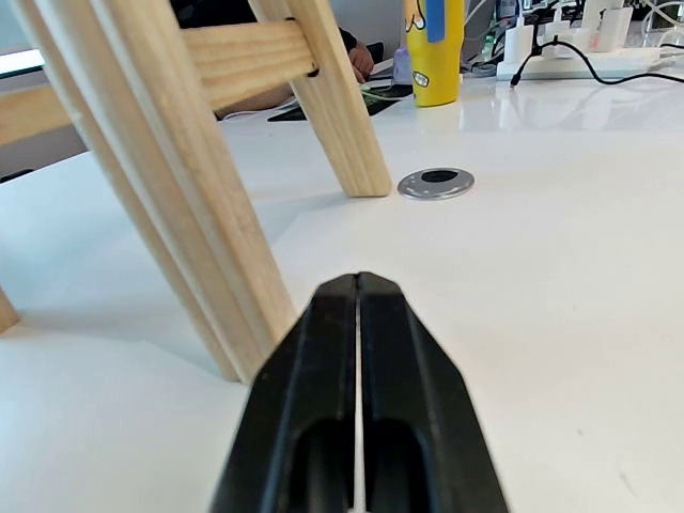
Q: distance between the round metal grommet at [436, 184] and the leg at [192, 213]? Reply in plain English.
They're about 20.3 cm apart.
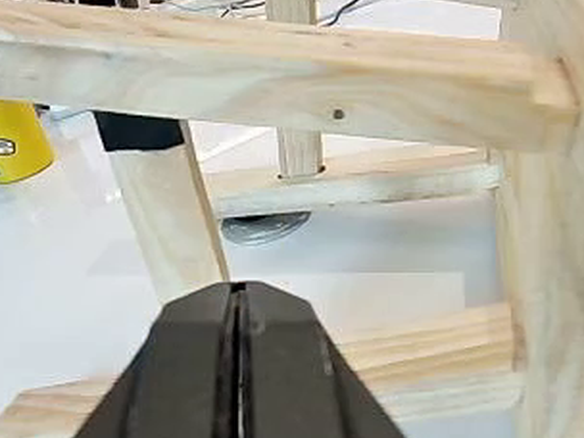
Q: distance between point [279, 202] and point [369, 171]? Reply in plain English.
They're about 5.4 cm apart.
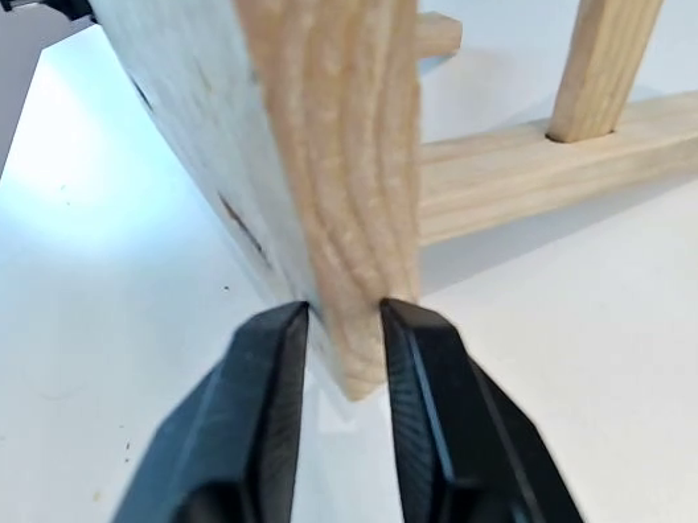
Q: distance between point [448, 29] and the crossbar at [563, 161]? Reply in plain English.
They're about 20.5 cm apart.
